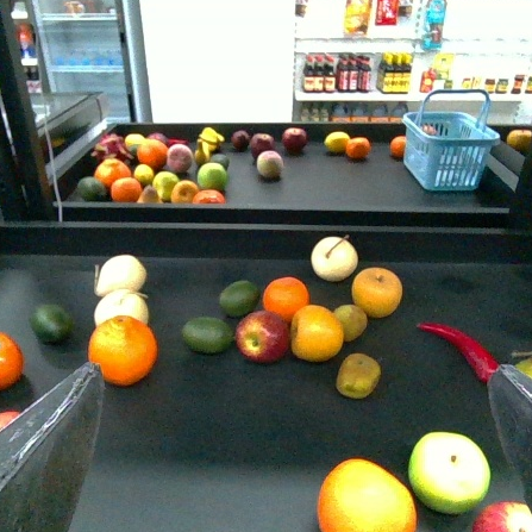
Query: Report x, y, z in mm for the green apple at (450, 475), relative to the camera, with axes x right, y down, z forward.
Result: (213, 216, 509)
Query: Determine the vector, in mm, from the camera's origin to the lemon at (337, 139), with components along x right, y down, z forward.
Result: (325, -530, 1841)
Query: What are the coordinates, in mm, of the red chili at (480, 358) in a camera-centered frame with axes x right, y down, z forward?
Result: (349, 128, 728)
